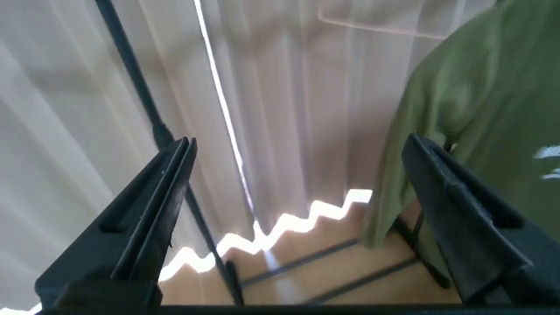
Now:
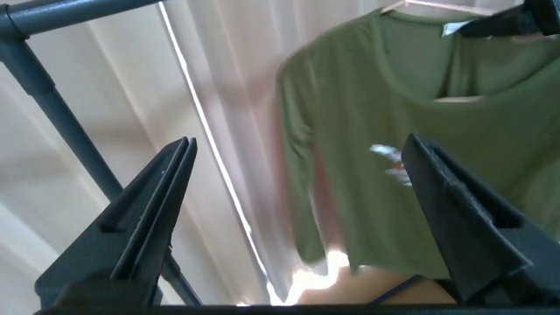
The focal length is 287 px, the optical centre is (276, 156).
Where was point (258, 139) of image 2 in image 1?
[255, 83]
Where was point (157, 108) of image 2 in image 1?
[175, 42]
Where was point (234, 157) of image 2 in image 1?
[234, 96]
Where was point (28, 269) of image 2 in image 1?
[64, 164]
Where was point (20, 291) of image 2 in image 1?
[56, 183]
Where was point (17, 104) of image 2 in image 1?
[69, 24]
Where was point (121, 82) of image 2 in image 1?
[148, 17]
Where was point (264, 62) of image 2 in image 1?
[265, 15]
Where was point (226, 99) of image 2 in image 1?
[231, 43]
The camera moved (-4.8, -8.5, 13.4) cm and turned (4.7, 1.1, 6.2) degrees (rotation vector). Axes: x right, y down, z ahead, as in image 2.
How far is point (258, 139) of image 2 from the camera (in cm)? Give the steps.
In image 1: (255, 83)
Lens distortion: small
Corrected for the turn = (255, 83) rotated by (-4.7, -1.1, -6.2) degrees = (243, 110)
Shift in y = 110 - 139 = -29 px
Pixels from centre = 110 - 156 = -46 px
Depth = (focal length × move down - pixels from centre × move ahead) / shift = (287 × (-8.5) - (-46) × 13.4) / (-29) = (-2439.5 - (-616.4)) / (-29) = -1823.1 / (-29) = 62.9 cm
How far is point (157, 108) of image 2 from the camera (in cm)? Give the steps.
In image 1: (175, 42)
Lens distortion: small
Corrected for the turn = (175, 42) rotated by (-4.7, -1.1, -6.2) degrees = (161, 79)
Shift in y = 79 - 108 = -29 px
Pixels from centre = 79 - 156 = -77 px
Depth = (focal length × move down - pixels from centre × move ahead) / shift = (287 × (-8.5) - (-77) × 13.4) / (-29) = (-2439.5 - (-1031.8)) / (-29) = -1407.7 / (-29) = 48.5 cm
